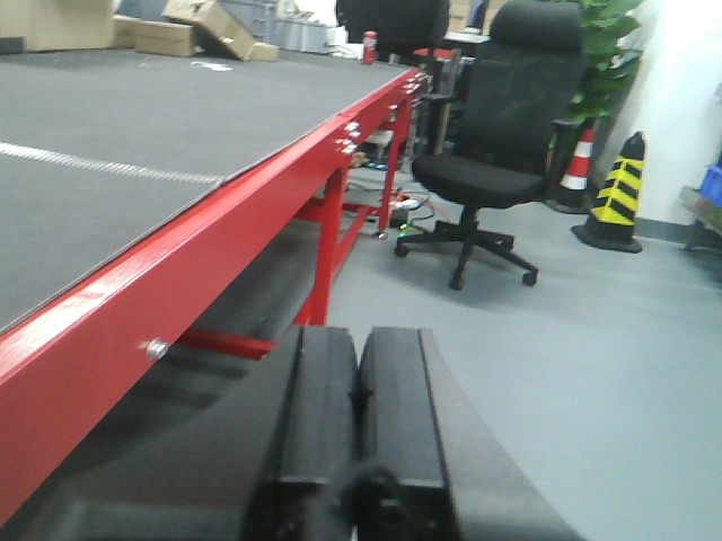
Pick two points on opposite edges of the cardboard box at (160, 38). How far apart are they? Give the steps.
True size ≈ 19.6 cm
Edges: (135, 36), (194, 41)
Size in the image = sqrt((194 - 135)^2 + (41 - 36)^2) = 59 px
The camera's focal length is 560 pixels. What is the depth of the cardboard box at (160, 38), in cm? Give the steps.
Depth = focal length * true size / size in the image = 560 * 19.6 / 59 = 186.0 cm
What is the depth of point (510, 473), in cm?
7.6
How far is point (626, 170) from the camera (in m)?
2.909
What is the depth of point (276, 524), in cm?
7.7
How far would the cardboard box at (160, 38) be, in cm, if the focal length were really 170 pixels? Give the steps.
Depth = focal length * true size / size in the image = 170 * 19.6 / 59 = 56.5 cm
